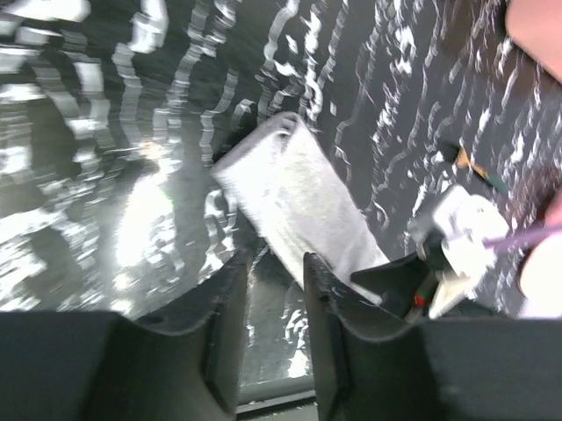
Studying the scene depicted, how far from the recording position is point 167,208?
25.9 cm

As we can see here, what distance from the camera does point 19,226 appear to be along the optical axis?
0.212 m

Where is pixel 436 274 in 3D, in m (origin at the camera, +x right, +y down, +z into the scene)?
(0.092, 0.036, 0.202)

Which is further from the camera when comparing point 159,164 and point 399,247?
point 399,247

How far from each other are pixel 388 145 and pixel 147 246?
0.868 ft

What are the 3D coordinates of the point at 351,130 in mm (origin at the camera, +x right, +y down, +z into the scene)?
(68, -82, 337)

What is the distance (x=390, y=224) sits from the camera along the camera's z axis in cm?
40.9

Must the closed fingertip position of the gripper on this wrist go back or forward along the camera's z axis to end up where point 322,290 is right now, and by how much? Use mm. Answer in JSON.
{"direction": "back", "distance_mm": 51}

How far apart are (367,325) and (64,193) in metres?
0.221

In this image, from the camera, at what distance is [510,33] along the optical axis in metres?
0.428

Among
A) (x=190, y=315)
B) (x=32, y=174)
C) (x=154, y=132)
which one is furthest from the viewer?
(x=154, y=132)

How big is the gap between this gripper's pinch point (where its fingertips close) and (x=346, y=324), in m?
0.080

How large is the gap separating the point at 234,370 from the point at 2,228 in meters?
0.198

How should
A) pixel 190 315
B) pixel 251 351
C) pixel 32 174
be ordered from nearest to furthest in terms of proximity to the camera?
1. pixel 190 315
2. pixel 32 174
3. pixel 251 351

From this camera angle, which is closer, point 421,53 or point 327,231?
point 327,231

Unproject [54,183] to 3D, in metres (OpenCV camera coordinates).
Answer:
(-0.145, -0.019, 0.216)

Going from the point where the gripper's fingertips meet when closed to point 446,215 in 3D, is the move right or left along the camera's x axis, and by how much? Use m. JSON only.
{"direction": "right", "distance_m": 0.094}

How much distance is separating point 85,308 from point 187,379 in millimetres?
235

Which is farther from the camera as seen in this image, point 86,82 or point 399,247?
point 399,247

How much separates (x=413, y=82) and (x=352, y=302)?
13.56 inches

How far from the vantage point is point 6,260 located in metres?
0.213

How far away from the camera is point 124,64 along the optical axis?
8.63 inches

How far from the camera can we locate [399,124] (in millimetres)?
372

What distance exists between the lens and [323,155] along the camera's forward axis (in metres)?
0.305

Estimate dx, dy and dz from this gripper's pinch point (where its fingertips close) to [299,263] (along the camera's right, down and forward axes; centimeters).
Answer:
(1.8, 2.8, 17.3)

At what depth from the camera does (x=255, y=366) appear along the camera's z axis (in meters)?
0.353

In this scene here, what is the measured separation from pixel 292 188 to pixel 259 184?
0.032m
